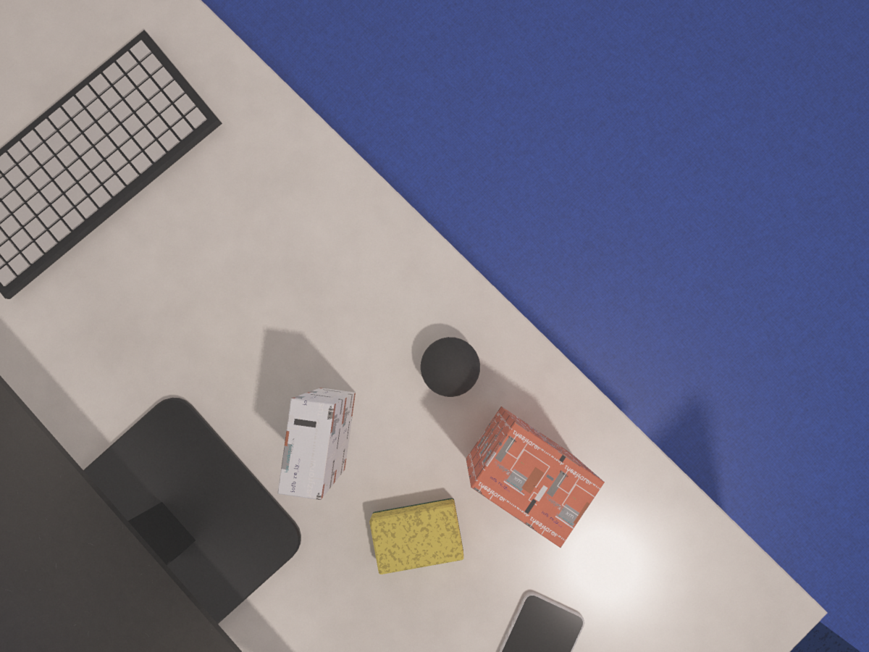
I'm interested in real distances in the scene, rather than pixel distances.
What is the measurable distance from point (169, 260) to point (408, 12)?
90.7cm

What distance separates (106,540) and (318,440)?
199 millimetres

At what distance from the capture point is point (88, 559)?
63.0 centimetres

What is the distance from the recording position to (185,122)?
2.763 ft

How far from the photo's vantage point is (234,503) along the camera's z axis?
839 millimetres

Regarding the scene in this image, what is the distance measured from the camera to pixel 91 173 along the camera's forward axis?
2.771 ft

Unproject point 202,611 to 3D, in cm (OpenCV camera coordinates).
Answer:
(-21.3, 26.2, 72.0)

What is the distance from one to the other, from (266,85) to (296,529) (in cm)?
48.3

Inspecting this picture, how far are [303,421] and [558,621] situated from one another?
1.210 ft

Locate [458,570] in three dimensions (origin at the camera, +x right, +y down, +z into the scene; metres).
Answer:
(0.025, 0.264, 0.845)

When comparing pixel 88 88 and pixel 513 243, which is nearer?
pixel 88 88

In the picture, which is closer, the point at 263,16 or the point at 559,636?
the point at 559,636

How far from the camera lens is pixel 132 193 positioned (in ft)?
2.778

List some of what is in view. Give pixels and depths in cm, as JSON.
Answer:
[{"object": "keyboard", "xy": [93, 156], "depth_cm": 84.3}, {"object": "sponge", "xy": [416, 536], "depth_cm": 81.0}]

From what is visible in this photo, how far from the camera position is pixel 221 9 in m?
1.547

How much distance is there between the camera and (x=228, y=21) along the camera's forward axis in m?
1.547

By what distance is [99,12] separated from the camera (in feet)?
2.833
